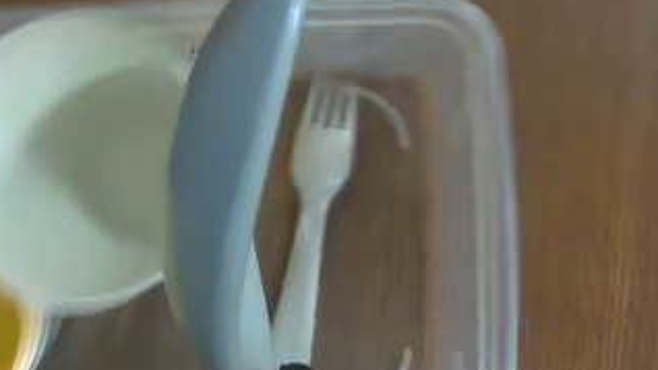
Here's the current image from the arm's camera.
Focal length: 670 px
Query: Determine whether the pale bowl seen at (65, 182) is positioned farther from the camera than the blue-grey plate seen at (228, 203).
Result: yes
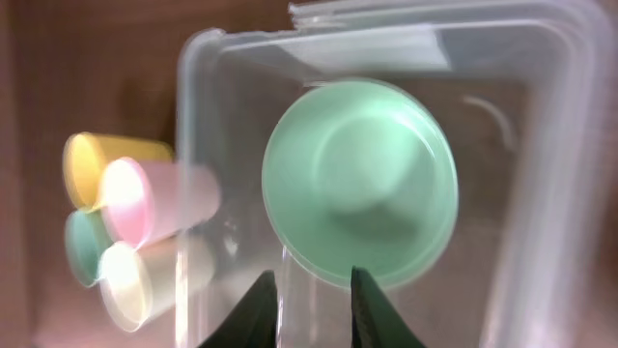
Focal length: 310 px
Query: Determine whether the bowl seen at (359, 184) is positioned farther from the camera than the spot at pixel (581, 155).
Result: yes
